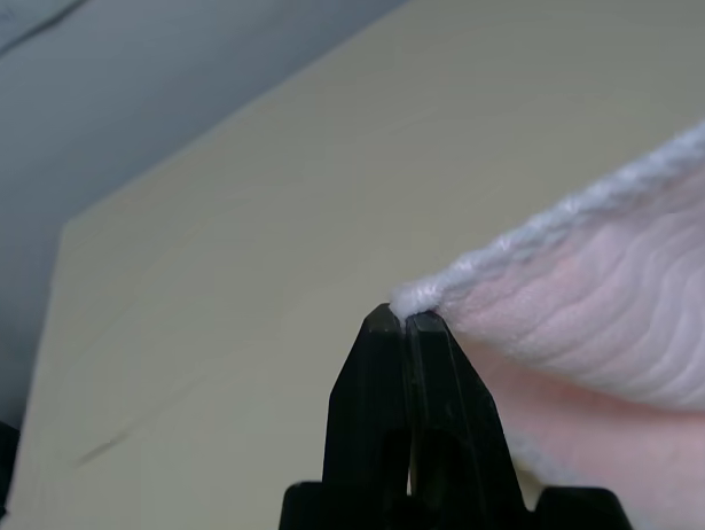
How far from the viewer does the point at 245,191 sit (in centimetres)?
63.9

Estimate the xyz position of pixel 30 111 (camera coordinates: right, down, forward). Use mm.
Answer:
(-765, -364, 1083)

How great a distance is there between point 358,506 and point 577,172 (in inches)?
15.81

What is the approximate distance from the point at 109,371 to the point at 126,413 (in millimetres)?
78

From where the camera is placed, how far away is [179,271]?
0.56 meters

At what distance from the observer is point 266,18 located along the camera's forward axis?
3.868 ft

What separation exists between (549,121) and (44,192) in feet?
4.08

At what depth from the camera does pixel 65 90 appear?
108.7 cm

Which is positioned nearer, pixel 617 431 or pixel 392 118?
pixel 617 431

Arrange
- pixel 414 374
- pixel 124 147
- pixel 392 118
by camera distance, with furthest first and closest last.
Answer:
1. pixel 124 147
2. pixel 392 118
3. pixel 414 374

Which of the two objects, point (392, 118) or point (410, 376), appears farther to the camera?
point (392, 118)

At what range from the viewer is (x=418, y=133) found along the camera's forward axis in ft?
1.80

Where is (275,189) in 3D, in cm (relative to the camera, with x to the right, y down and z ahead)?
(-10.2, -9.9, 60.5)

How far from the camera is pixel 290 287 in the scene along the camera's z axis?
448mm

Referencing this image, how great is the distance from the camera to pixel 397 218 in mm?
453

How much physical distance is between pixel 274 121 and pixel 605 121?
0.53m

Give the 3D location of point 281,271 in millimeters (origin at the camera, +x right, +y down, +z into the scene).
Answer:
(-74, 7, 473)

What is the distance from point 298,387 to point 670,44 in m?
0.50

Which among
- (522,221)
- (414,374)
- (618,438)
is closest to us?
(414,374)

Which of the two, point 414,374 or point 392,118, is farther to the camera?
point 392,118

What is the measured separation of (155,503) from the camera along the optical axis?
1.099ft

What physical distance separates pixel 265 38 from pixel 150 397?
41.94 inches

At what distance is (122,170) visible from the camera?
1.24 m
